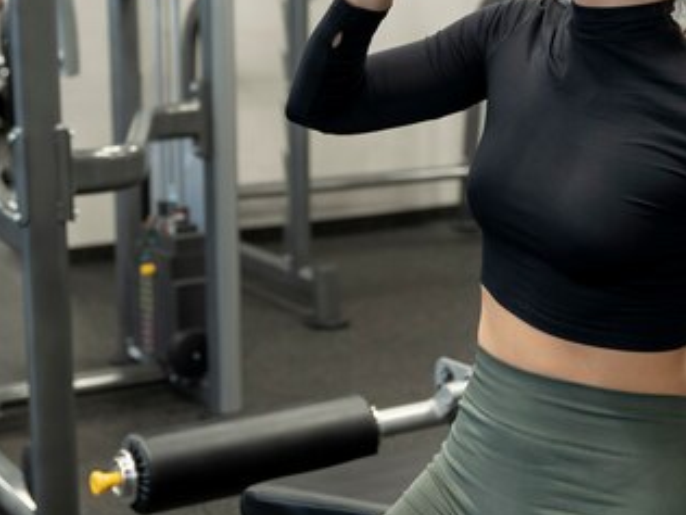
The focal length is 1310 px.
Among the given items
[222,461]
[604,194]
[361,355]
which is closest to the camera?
[604,194]

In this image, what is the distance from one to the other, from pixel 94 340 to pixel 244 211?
1.52 metres

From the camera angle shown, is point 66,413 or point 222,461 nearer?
point 222,461

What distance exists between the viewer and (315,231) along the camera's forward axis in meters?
6.01

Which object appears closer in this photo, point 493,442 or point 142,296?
point 493,442

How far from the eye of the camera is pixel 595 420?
4.15ft

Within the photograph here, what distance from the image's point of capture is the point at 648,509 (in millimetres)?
1251

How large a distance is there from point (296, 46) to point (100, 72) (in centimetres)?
111

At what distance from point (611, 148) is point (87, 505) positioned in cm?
216

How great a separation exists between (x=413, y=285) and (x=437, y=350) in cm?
87

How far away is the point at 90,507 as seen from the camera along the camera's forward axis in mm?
3103

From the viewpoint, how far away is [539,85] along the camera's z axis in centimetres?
134

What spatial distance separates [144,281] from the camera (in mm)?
3850

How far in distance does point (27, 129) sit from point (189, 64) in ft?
5.20

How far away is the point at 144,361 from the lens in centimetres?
395

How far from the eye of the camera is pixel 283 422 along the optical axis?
5.19 feet

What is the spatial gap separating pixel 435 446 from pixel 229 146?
0.95m

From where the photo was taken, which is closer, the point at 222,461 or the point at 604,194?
the point at 604,194

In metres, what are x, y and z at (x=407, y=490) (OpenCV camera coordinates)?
(0.07, 0.26, 1.49)

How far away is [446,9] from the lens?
20.0 feet

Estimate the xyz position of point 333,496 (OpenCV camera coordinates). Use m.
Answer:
(-0.01, 0.28, 1.57)

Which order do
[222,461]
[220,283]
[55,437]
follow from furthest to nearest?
[220,283]
[55,437]
[222,461]

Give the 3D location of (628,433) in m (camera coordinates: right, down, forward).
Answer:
(0.27, 0.17, 1.26)
